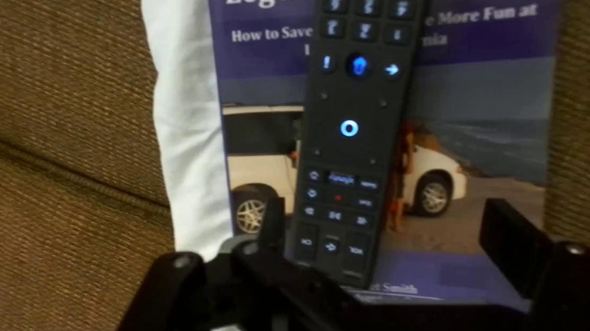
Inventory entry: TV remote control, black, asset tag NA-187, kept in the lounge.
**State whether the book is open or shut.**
The book is shut.

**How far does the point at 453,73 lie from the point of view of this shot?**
It's roughly 17.4 cm from the lens.

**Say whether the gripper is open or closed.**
It is open.

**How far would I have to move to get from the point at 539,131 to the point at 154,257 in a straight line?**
It's about 23.8 cm.

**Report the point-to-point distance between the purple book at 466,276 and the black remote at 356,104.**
Somewhere around 10.3 cm.

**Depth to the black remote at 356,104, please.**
Looks like 17.6 cm.

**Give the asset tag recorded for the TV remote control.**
The asset tag recorded for the TV remote control is NA-187.

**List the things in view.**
A black remote, a book with a car on its cover, something white and cloth-like, a brown woven surface and a black gripper.

